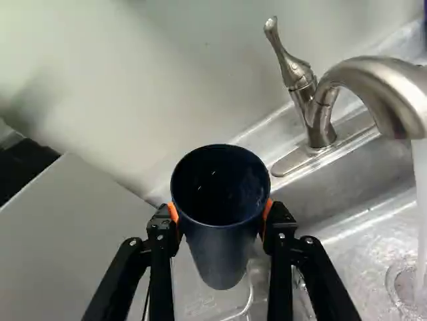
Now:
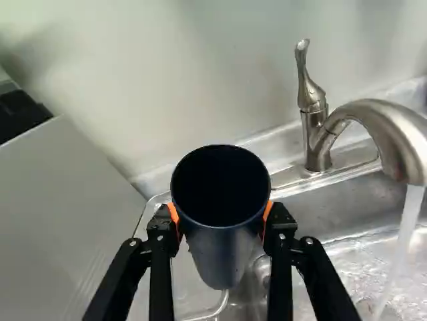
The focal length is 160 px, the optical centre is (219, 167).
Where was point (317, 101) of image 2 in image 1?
[302, 75]
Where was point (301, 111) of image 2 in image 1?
[290, 89]
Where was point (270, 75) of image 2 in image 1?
[251, 62]
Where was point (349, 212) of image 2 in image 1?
[367, 182]
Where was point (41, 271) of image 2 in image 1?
[77, 296]
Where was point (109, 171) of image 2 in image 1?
[122, 192]
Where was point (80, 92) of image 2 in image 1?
[79, 126]
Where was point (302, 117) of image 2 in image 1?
[292, 95]
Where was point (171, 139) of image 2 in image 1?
[172, 149]
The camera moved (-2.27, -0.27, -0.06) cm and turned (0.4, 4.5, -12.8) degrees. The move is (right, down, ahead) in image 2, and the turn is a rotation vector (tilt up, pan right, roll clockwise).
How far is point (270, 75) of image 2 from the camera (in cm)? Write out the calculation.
Same point in image 1: (251, 62)
Lens distortion: small
Corrected for the turn = (251, 62) rotated by (-0.4, -4.5, 12.8) degrees = (260, 74)
Parallax in x = 260 − 270 = -10 px
Pixels from centre = 260 − 219 = 41 px
Depth = (focal length × move right − pixels from centre × move ahead) ÷ parallax = (160 × (-2.27) − 41 × (-0.06)) ÷ (-10) = (-363.2 − (-2.46)) ÷ (-10) = -360.74 ÷ (-10) = 36.1 cm
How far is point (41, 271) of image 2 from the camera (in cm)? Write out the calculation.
Same point in image 1: (77, 296)
Lens distortion: too large to triangulate
Estimated depth ≈ 22.1 cm
